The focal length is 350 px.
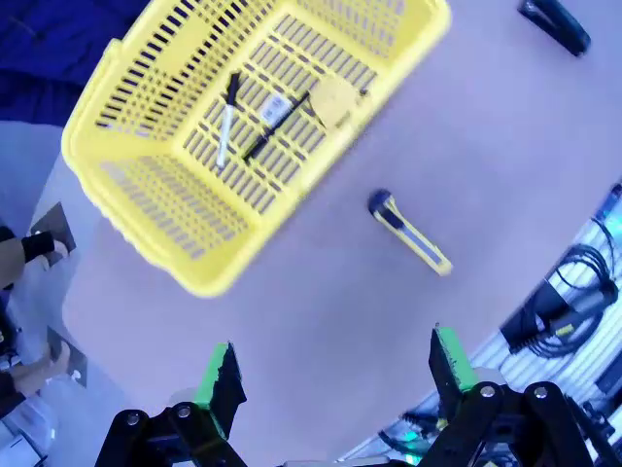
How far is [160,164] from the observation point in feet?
1.427

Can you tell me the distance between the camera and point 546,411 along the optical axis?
76 millimetres

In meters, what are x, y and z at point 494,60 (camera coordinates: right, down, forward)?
(0.255, -0.241, 0.396)

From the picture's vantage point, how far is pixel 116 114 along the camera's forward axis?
349 mm

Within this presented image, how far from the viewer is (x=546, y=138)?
0.401 meters

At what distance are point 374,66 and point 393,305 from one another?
327 mm

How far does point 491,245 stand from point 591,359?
0.479m

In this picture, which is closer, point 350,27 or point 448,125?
point 350,27

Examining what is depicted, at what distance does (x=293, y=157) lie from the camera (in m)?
0.461

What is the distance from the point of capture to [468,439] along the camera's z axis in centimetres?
7.4

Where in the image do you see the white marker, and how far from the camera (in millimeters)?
(225, 131), 461 millimeters

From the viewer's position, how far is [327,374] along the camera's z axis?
513 millimetres

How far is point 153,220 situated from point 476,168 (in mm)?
401

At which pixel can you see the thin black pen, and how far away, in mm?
[274, 127], 452 mm

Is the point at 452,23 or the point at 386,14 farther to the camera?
the point at 452,23

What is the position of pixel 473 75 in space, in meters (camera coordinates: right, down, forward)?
(0.222, -0.217, 0.406)

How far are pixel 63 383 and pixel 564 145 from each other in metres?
2.712

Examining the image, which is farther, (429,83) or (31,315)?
(31,315)

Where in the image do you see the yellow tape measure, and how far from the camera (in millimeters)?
(337, 103), 418 millimeters

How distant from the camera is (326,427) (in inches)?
20.88
